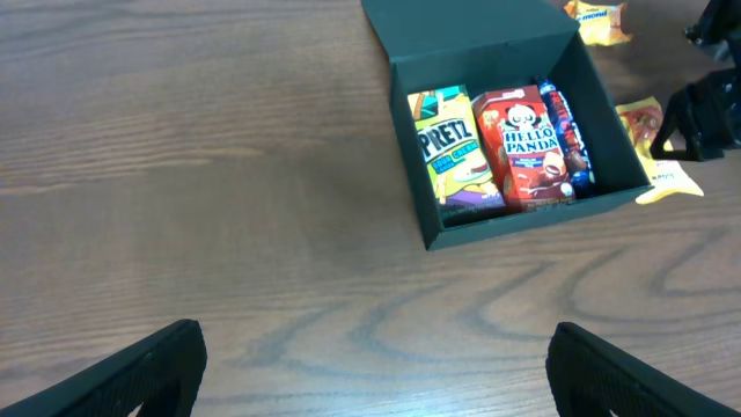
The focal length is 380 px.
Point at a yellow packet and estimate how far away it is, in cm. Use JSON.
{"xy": [642, 115], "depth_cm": 41.6}
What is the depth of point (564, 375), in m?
0.088
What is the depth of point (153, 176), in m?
0.425
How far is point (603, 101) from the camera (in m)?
0.360
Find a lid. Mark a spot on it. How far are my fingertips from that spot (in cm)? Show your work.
Where the fingertips would meet: at (369, 341), depth ≈ 9.5 cm
Lid: at (423, 27), depth ≈ 40.9 cm
Ahead = object depth - fingertip depth = 40.9 - 9.5 = 31.4 cm
Right of the fingertips ≈ 5.5 cm
Down from the fingertips ≈ -23.2 cm
Total distance = √(ahead² + right² + down²) = √(31.4² + 5.5² + (-23.2)²) = 39.4 cm
